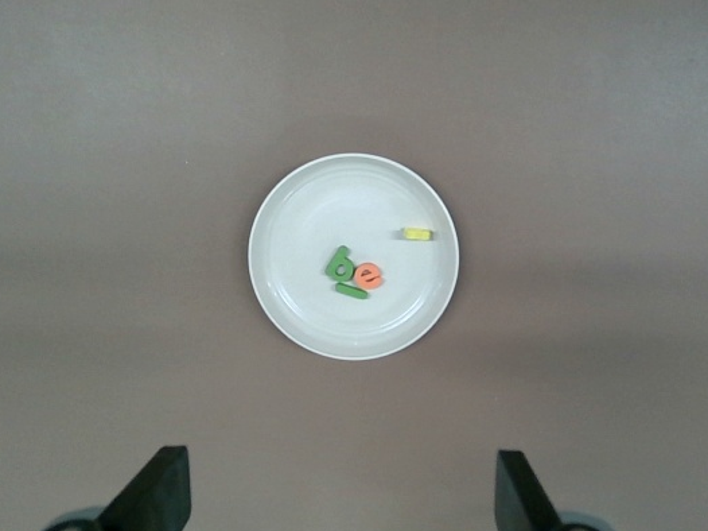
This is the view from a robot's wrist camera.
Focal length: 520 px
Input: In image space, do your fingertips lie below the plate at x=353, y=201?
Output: Yes.
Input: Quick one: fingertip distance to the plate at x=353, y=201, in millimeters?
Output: 355 mm.
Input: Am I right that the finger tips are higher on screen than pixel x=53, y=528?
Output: Yes.
